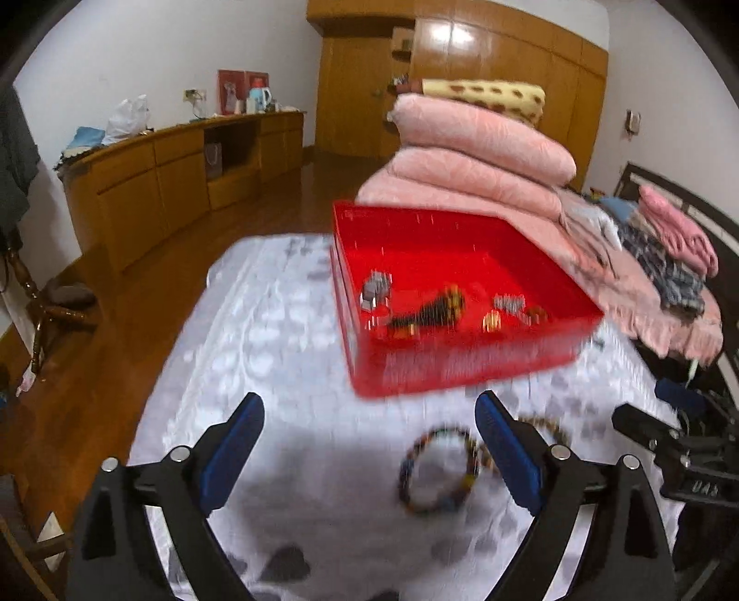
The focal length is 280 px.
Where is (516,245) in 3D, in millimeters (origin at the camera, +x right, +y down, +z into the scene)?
(202, -96, 345)

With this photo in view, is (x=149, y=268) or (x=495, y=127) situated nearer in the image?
(x=495, y=127)

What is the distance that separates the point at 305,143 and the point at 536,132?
3287 mm

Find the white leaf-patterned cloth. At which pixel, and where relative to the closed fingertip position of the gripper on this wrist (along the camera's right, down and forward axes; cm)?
(277, 323), offset (-8.4, -2.7, 12.0)

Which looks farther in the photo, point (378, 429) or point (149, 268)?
point (149, 268)

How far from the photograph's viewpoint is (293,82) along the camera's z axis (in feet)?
7.764

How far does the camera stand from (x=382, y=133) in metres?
3.089

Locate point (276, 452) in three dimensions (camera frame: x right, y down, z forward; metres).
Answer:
(-0.060, 0.089, 0.161)

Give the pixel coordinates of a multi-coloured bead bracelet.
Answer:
(405, 472)

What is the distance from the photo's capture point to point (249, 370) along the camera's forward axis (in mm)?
207

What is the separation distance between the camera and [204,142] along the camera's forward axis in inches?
51.34

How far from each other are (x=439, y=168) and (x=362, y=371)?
0.835 meters

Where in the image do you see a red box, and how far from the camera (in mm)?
(462, 370), 196 mm

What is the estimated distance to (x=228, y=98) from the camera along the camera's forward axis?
5.358 ft

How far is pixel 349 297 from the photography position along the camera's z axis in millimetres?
195

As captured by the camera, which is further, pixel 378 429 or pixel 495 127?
pixel 495 127

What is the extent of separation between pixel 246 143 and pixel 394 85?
2051 millimetres

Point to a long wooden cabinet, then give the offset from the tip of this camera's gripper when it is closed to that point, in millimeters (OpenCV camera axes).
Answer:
[176,175], offset (-1039, -781, 994)

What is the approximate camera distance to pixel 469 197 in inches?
32.79

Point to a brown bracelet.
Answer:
(552, 423)

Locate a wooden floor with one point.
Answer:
[93,370]

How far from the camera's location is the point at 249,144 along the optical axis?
1722 millimetres

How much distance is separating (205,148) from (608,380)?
1.978 metres
